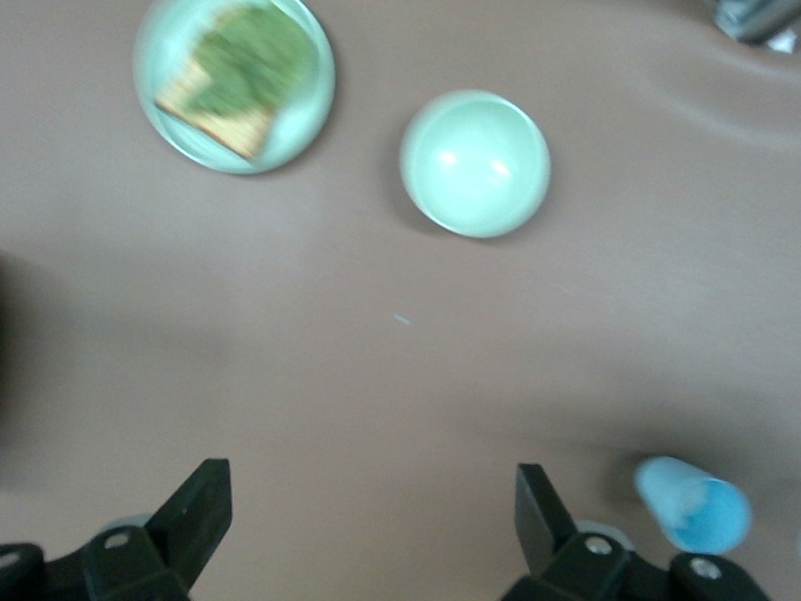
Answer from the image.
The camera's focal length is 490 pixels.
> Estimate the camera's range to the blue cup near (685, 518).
46.5 centimetres
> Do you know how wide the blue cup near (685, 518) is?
7.5 centimetres
